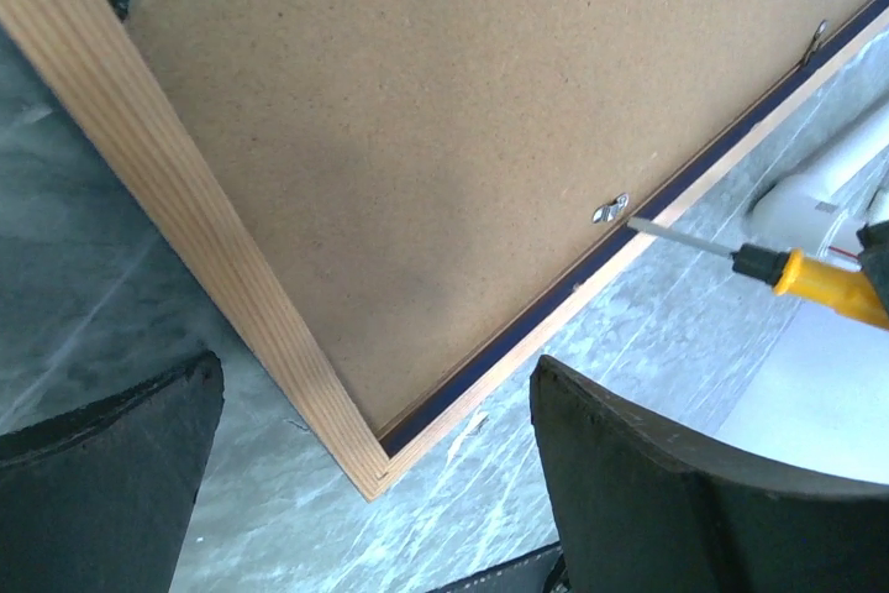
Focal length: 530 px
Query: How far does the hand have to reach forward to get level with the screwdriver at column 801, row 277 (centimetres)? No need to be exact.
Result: approximately 6cm
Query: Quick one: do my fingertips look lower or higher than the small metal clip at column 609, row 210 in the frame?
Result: lower
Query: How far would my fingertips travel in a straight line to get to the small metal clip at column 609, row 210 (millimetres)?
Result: approximately 136mm
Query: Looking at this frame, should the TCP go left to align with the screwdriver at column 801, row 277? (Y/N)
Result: N
